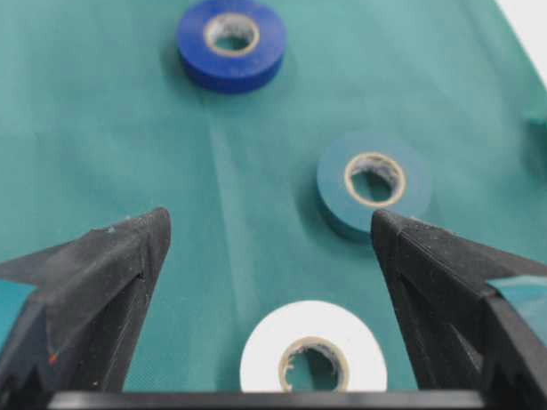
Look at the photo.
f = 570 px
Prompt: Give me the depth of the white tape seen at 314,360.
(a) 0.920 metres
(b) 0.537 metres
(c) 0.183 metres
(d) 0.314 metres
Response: d

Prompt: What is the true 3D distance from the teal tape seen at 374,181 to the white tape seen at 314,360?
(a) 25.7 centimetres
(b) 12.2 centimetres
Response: b

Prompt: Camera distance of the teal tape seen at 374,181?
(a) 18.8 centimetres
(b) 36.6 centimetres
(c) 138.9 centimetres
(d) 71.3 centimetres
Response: b

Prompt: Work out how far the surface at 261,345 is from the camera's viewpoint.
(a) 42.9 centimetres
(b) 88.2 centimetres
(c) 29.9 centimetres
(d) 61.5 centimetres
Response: c

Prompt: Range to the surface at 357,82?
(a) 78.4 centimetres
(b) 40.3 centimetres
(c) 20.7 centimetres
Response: b

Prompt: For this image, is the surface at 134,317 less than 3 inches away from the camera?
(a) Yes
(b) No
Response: b

